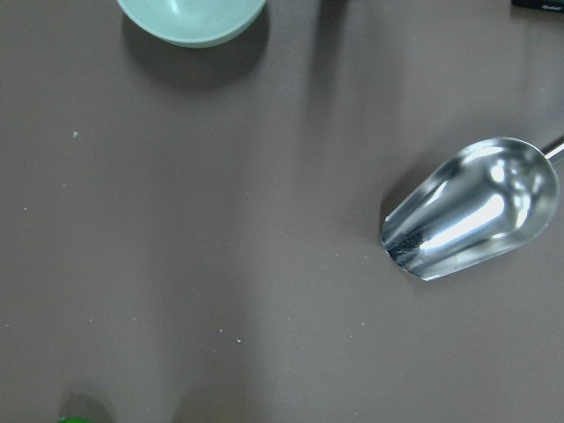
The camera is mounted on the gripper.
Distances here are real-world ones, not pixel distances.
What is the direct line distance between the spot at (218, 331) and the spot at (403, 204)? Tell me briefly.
Looks like 8.1 inches.

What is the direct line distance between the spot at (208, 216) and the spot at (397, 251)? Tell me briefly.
Looks like 7.0 inches.

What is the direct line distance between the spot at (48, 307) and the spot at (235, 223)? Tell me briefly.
Looks like 7.7 inches.

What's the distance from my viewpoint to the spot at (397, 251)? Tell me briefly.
Estimated at 14.8 inches.

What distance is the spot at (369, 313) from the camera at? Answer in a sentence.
I'd estimate 15.1 inches.

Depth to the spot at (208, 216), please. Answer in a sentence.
The camera is 15.0 inches from the spot at (208, 216).

